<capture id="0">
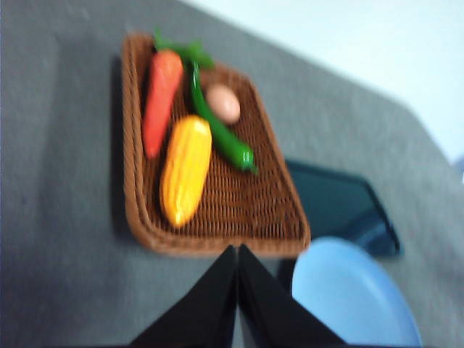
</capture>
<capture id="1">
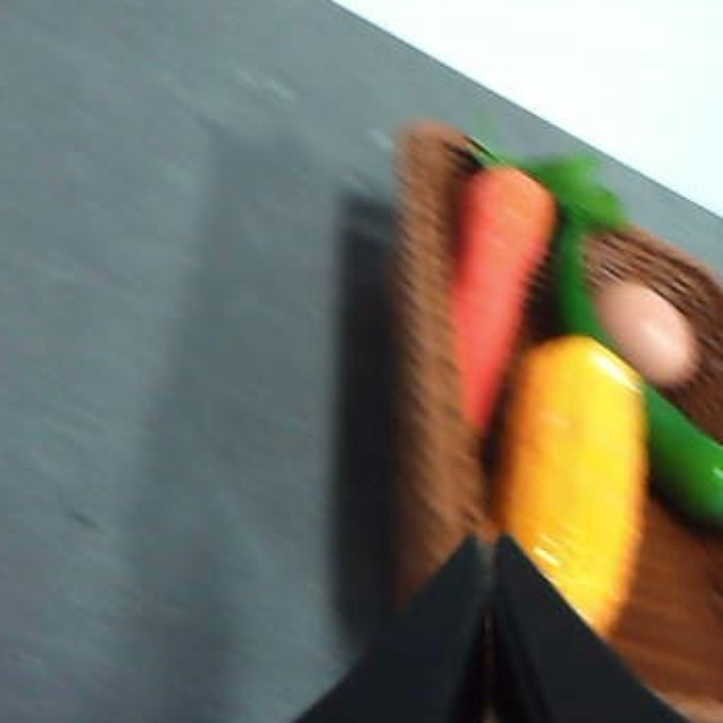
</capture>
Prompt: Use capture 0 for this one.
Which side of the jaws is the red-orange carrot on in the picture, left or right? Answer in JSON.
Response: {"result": "left"}

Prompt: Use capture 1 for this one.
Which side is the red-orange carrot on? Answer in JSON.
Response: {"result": "right"}

